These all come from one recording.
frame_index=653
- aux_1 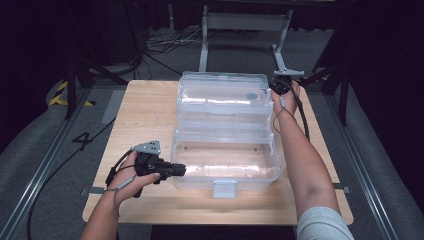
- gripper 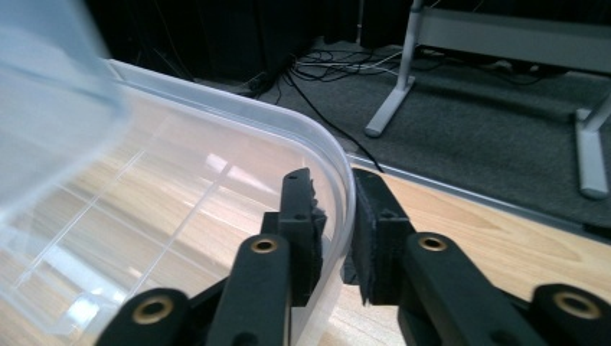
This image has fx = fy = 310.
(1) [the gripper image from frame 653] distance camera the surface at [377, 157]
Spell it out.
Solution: one hundred twenty-five centimetres
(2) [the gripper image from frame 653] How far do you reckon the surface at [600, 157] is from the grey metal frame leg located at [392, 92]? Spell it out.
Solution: eighty-one centimetres
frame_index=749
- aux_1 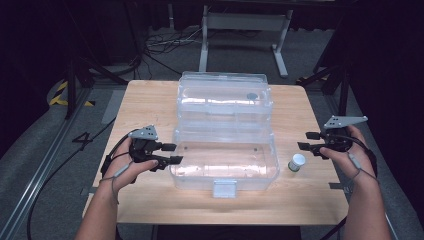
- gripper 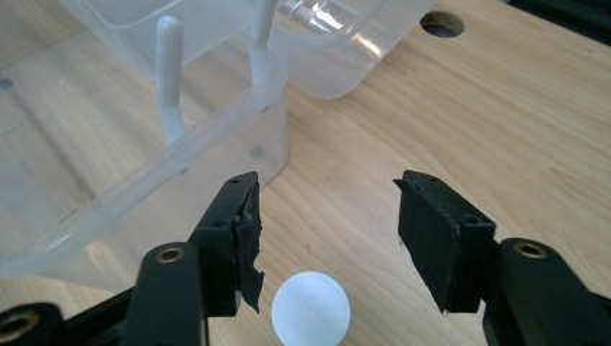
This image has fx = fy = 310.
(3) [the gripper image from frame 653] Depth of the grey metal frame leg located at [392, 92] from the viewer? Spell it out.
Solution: one hundred forty-eight centimetres
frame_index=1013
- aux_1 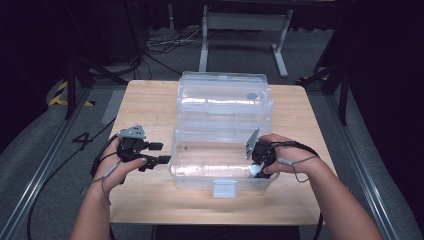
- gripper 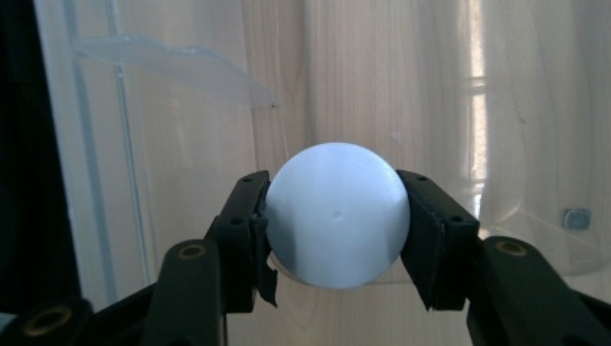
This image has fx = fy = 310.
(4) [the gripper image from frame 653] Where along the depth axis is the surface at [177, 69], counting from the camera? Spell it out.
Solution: one hundred forty-nine centimetres
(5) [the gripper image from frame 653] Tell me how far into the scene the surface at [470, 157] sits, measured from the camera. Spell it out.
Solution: one hundred twenty-two centimetres
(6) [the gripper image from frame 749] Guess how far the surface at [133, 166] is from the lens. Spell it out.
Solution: twenty-seven centimetres
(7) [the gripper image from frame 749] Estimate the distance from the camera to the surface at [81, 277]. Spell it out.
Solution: seventeen centimetres
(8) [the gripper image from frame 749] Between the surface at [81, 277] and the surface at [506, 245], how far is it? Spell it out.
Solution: twenty centimetres
